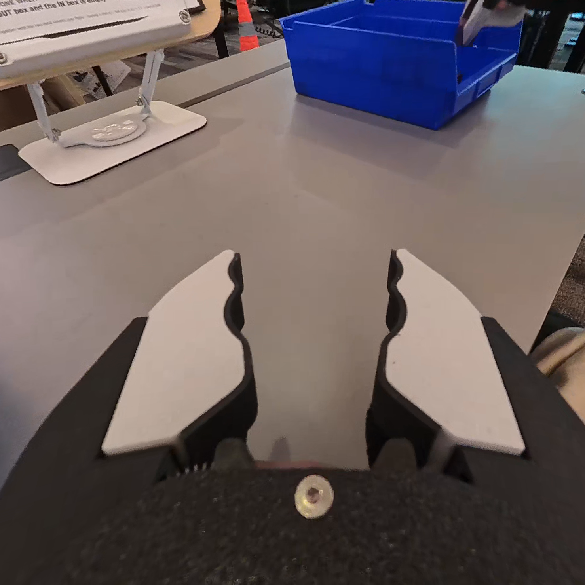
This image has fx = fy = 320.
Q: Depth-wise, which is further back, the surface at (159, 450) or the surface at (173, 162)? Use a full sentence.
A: Between the surface at (159, 450) and the surface at (173, 162), the one lying at greater depth is the surface at (173, 162).
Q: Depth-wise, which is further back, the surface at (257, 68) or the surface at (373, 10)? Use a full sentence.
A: Between the surface at (257, 68) and the surface at (373, 10), the one lying at greater depth is the surface at (257, 68).
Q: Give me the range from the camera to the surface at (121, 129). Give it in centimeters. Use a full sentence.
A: The photo places the surface at (121, 129) at a depth of 47.1 centimeters.
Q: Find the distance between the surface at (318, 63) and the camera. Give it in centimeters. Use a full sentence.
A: Measured from the camera, the surface at (318, 63) is 45.7 centimeters away.
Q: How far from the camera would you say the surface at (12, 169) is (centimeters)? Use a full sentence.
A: The distance between the camera and the surface at (12, 169) comes out to 44.9 centimeters.
